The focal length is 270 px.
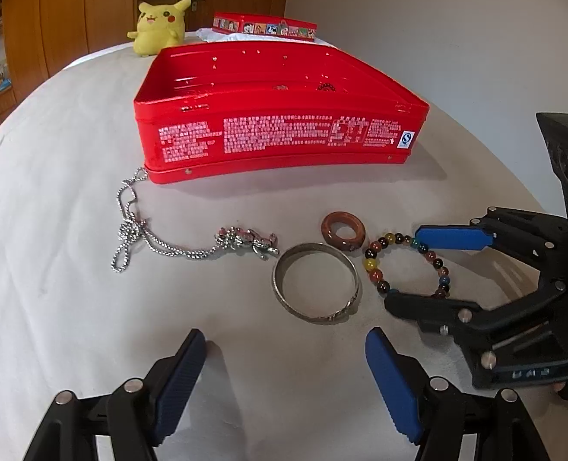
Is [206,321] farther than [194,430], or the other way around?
[206,321]

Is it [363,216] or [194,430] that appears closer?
[194,430]

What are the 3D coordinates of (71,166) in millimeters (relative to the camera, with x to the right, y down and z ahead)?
(-202, -69, 187)

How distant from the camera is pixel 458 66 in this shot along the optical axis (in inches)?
30.98

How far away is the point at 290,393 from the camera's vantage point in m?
0.103

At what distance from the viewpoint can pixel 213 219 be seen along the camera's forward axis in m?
0.165

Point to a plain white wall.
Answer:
(436, 32)

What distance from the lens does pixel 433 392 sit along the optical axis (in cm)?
6.0

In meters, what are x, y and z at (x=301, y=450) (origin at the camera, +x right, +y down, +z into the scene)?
(0.008, 0.094, 0.085)

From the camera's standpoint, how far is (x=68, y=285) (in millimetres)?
118

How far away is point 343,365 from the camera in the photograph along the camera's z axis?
11.4 cm

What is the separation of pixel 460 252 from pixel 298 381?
16.0 centimetres

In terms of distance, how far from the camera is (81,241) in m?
0.139

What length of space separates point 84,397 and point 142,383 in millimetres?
62

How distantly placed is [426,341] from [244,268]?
113mm

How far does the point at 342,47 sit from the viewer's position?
1.449 m

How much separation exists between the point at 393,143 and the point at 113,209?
0.237m

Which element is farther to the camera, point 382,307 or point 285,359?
point 382,307
